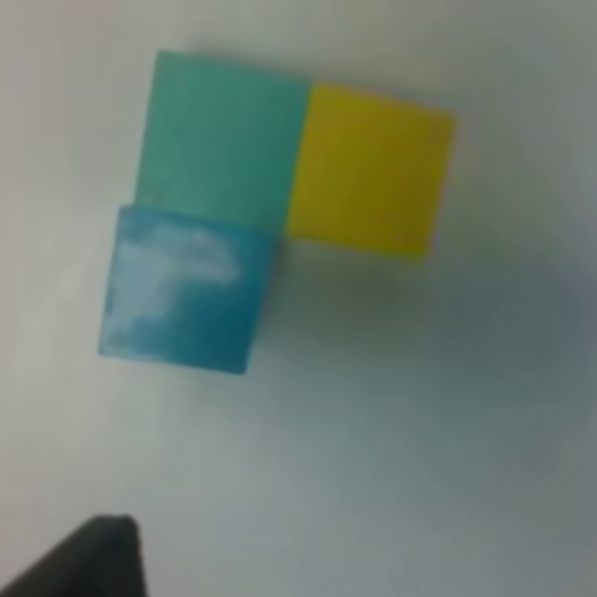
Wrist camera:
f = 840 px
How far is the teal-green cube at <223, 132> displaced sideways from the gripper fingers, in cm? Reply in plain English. Laterally, the teal-green cube at <223, 132> lies away from the gripper tips by 4.2 cm left.
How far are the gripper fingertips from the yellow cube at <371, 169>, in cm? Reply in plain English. From the fingertips, the distance to the yellow cube at <371, 169> comes to 14.3 cm.
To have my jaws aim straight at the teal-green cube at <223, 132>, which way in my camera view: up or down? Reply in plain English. As shown by the wrist cam, the gripper reaches the teal-green cube at <223, 132> in aim by moving up.
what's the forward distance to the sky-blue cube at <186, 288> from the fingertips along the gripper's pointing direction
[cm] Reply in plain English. Only counting the approach direction, the sky-blue cube at <186, 288> is forward of the fingertip plane by 12.4 cm.
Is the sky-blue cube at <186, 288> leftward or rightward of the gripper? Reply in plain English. With the gripper as reference, the sky-blue cube at <186, 288> sits to the left.
